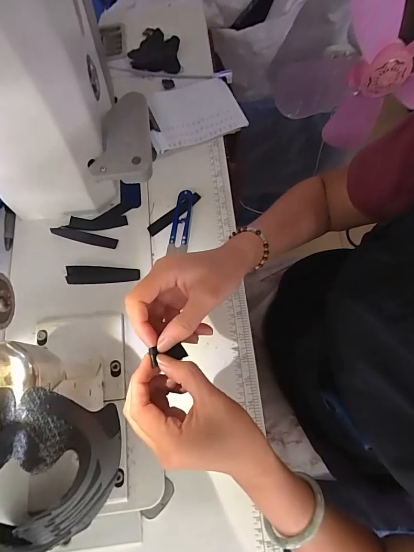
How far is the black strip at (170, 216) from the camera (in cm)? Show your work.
Endpoints: (149, 233), (200, 196)
Real span: about 8.8 cm
Span in pixels = sqrt((200 - 149)^2 + (233 - 196)^2) = 63 px
Focal length: about 320 px
Depth = focal length * real span / span in pixels = 320 * 8.8 / 63 = 44.7 cm
